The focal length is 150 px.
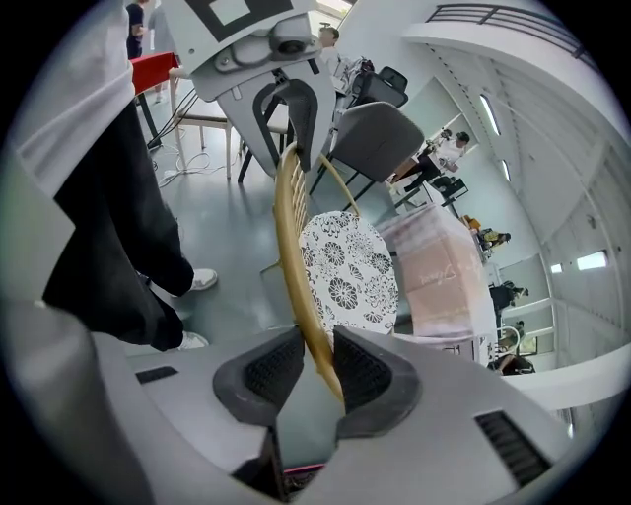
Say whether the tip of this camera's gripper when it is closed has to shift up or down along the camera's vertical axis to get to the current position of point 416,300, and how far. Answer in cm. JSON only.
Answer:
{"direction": "down", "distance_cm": 17.1}

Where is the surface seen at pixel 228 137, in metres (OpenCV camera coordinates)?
(-0.497, -0.640, 0.630)

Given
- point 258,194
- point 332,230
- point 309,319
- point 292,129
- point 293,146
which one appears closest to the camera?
point 309,319

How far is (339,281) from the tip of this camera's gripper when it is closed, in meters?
0.320

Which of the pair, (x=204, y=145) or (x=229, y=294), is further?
(x=204, y=145)

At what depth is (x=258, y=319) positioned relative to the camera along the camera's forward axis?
0.686 metres

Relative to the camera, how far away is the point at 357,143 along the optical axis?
2.104ft

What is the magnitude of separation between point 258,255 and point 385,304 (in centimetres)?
66.9

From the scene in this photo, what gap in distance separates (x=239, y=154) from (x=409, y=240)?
1341 millimetres

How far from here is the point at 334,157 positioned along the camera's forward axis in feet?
2.518

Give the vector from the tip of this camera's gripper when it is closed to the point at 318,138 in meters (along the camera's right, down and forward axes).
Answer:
(0.008, -0.168, 0.022)

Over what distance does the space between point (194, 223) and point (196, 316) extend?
501 mm

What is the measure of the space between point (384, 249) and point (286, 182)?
0.504 metres

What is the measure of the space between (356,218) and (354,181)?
3.938ft

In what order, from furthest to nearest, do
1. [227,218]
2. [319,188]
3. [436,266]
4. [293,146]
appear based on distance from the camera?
[319,188]
[227,218]
[436,266]
[293,146]

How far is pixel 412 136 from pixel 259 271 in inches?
40.12

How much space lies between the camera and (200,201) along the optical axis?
29.33 inches

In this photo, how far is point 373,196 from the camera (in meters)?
1.597

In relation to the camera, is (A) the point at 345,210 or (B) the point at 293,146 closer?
(B) the point at 293,146

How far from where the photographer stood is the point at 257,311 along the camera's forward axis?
69.9 cm

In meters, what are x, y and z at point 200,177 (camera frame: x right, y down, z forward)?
(-0.792, -0.512, 0.788)

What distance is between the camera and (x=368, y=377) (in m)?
0.062

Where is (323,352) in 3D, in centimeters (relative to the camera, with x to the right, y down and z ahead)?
(0.5, 7.6, 10.1)

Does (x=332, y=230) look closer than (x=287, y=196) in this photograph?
No

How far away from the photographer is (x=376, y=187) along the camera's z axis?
5.635ft

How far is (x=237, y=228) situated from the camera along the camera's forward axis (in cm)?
79.6

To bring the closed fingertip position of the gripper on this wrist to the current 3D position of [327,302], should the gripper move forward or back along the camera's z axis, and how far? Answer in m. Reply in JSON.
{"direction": "forward", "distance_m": 0.256}
